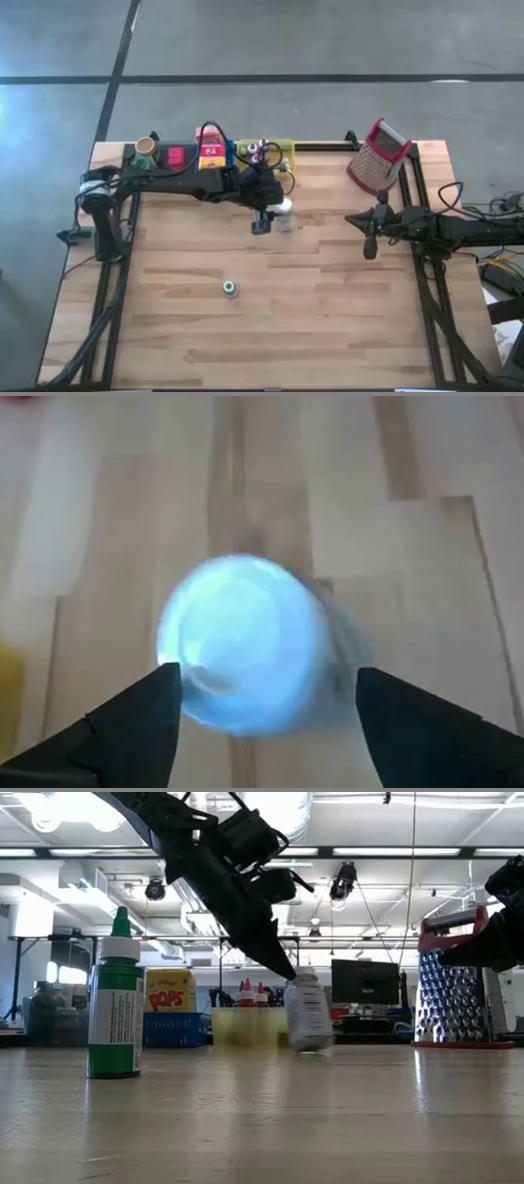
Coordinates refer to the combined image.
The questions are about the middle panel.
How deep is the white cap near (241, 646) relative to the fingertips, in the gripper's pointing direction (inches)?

0.7 inches from the fingertips.

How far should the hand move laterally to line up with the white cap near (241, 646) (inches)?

From here, 0.3 inches to the left.

